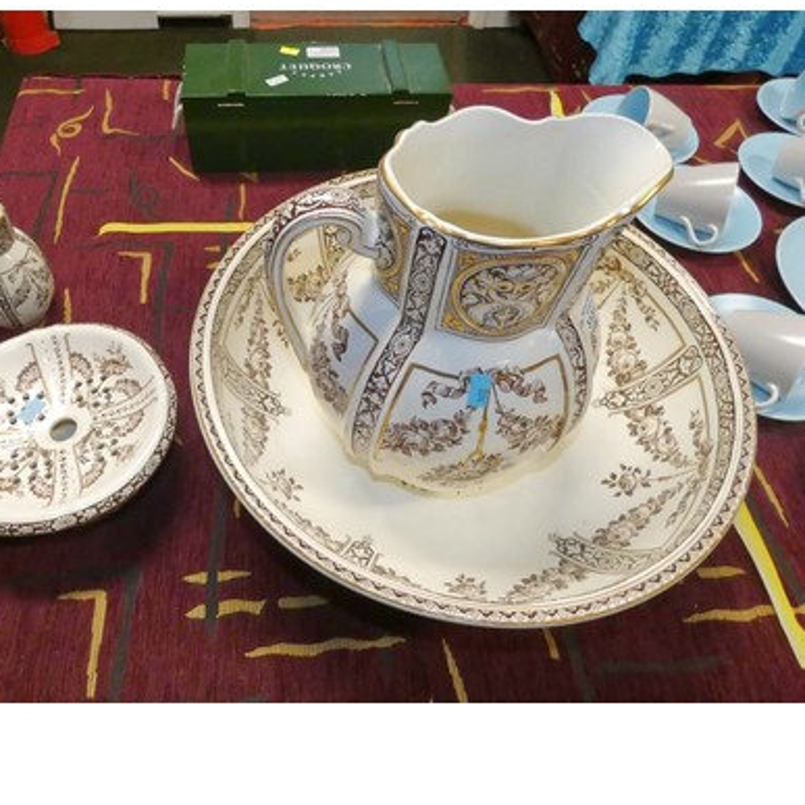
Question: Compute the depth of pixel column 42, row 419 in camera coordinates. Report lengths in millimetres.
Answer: 833 mm

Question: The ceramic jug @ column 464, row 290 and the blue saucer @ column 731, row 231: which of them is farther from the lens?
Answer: The blue saucer

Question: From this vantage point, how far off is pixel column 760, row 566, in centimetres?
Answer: 79 cm

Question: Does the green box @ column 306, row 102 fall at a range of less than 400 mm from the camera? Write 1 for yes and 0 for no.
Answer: 0

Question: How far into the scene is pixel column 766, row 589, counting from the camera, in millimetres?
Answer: 780 mm

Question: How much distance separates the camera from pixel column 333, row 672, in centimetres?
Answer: 75 cm

